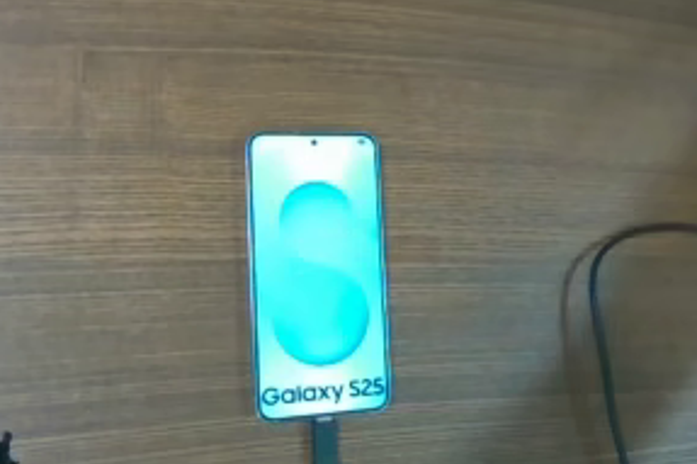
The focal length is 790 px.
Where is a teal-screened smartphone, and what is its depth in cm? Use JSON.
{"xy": [316, 212], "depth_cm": 41.2}
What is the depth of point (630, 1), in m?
0.508
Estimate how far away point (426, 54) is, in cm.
45.3
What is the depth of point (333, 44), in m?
0.434
